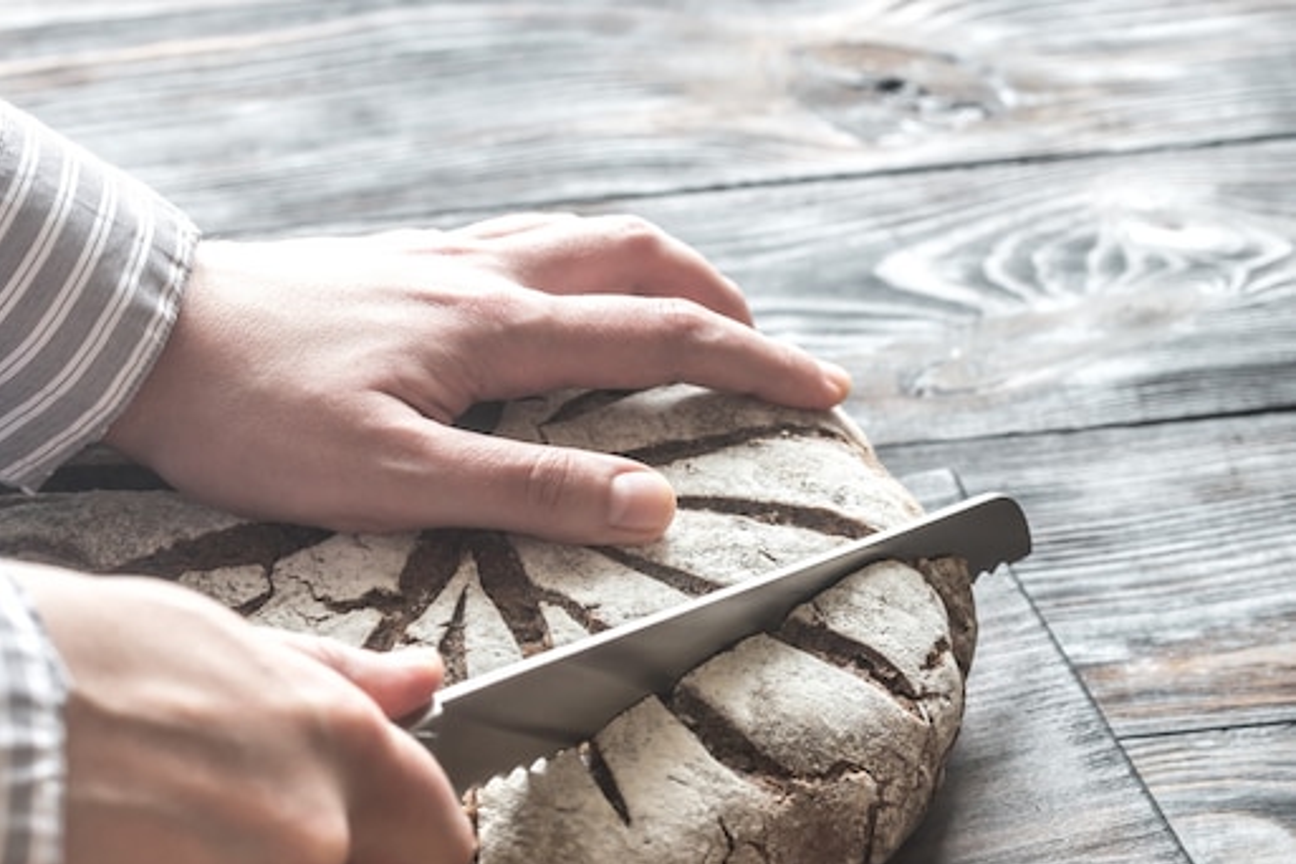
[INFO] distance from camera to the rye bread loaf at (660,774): 702 millimeters
